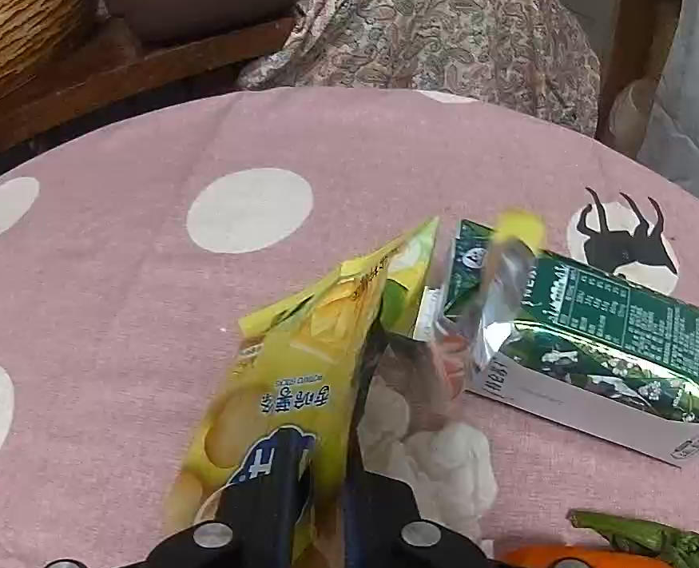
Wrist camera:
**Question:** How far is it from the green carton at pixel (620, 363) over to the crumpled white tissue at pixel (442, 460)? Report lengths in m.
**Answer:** Around 0.06m.

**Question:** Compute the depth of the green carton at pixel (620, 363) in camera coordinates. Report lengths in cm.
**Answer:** Around 13cm.

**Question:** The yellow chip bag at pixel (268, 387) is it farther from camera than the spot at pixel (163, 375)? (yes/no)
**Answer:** No.

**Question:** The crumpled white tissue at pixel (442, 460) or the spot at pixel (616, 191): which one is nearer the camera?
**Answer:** The crumpled white tissue at pixel (442, 460).

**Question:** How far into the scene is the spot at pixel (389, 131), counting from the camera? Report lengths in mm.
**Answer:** Around 299mm.

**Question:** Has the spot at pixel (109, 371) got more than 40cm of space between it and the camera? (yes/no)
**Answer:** No.

